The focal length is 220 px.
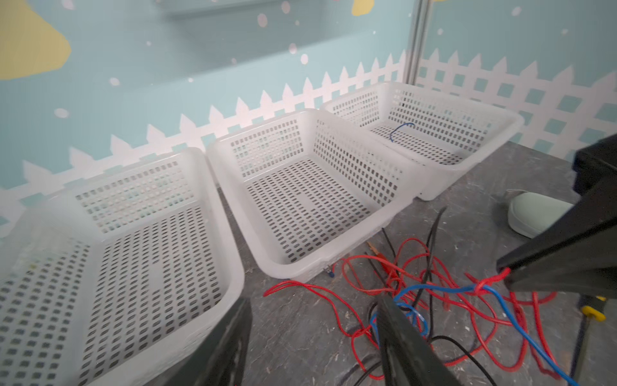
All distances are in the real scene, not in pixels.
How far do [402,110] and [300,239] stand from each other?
0.46 meters

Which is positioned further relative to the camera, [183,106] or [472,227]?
[183,106]

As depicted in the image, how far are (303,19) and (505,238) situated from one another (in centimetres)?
55.3

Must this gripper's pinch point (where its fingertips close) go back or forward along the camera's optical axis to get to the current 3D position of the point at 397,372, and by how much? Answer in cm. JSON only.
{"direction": "back", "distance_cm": 3.1}

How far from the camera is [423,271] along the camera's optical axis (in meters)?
0.32

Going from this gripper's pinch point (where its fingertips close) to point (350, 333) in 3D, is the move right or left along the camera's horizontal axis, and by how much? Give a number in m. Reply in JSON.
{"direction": "right", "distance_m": 0.048}

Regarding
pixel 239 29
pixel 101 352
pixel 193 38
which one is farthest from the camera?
pixel 239 29

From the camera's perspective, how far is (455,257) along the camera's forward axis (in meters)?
0.33

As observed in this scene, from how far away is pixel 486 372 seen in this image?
0.23 meters

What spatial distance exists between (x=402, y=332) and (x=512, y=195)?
1.478ft

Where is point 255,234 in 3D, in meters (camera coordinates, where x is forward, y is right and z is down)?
(0.260, -0.069, 0.055)

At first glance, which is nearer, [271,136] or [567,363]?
[567,363]

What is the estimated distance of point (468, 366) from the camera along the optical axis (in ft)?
0.78

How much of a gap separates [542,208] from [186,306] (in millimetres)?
544

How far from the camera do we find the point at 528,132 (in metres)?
0.54

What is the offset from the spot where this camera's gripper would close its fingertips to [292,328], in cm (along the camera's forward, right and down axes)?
(18.4, -2.5, 12.2)

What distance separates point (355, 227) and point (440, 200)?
0.825ft

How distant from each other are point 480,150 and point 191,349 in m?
0.47

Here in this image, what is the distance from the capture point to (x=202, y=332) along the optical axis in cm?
19.1

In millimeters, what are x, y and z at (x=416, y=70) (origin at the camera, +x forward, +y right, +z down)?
(713, 342, -355)

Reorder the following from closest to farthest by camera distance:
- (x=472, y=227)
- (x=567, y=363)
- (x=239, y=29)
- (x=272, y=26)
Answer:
1. (x=567, y=363)
2. (x=472, y=227)
3. (x=239, y=29)
4. (x=272, y=26)

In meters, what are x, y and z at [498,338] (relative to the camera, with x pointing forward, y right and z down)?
(0.252, 0.216, 0.167)

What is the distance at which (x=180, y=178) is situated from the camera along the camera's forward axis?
43.7 cm

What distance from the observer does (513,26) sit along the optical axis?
0.49 metres

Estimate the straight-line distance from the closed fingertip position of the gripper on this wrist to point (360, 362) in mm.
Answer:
210

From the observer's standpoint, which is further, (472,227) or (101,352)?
(472,227)

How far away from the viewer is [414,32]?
0.65m
